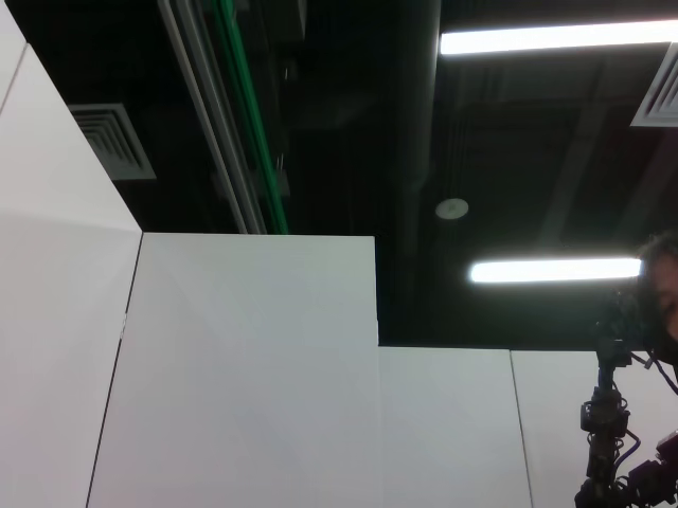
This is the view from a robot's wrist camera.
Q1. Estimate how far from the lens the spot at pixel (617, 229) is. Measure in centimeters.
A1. Depth: 416.7 centimeters.

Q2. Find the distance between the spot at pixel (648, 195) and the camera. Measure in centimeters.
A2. Somewhere near 382.7 centimeters.

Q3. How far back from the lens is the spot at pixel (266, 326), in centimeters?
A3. Close to 100.4 centimeters.

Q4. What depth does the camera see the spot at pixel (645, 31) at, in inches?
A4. Maybe 108.2 inches.

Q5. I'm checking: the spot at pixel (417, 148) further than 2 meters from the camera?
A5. yes

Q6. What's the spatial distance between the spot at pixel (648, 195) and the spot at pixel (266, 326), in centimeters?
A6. Straight line: 347.0 centimeters.

